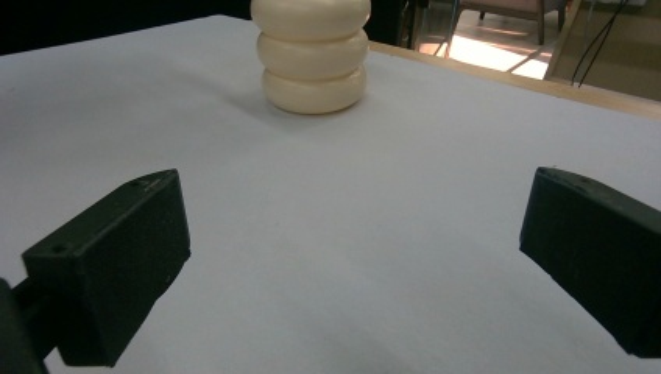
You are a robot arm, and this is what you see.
The point at 69,200 appears at a camera distance of 22 centimetres.
The point at 21,105 appears at a camera distance of 34 centimetres.
The point at 521,276 appears at a camera distance of 17 centimetres.
The point at 627,89 appears at a camera distance of 117 centimetres.
The point at 247,35 appears at a camera distance of 54 centimetres.
